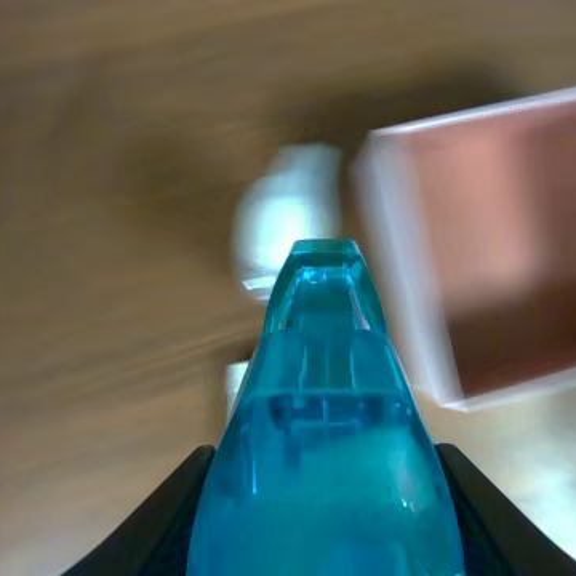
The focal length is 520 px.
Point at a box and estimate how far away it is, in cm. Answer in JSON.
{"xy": [533, 218], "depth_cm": 43.9}
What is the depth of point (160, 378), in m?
0.409
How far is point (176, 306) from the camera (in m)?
0.411
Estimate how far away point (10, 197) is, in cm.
39.9
